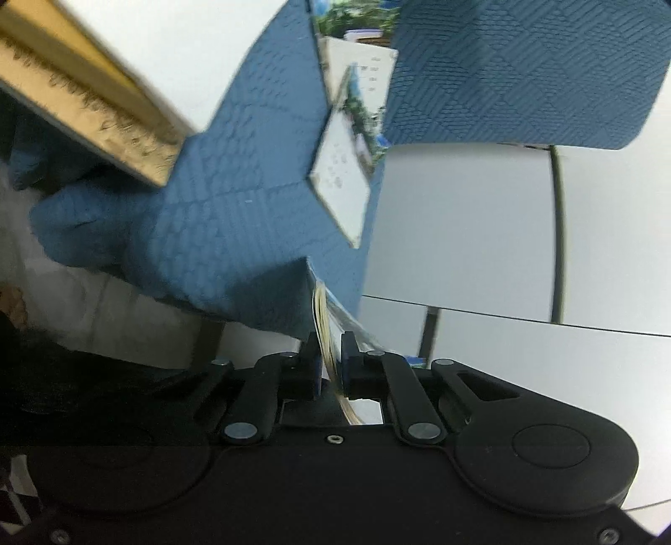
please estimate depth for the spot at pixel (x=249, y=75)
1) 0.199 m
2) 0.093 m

1

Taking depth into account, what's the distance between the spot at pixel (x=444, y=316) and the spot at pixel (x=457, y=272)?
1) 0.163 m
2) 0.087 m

2

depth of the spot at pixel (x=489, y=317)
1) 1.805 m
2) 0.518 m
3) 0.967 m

2

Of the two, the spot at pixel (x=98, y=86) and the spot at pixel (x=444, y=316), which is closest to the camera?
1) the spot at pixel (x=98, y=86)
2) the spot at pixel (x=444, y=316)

1

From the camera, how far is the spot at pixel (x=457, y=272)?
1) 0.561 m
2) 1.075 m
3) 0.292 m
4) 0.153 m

1

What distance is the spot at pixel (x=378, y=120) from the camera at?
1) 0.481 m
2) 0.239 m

1

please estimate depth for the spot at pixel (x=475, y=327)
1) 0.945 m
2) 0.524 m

2

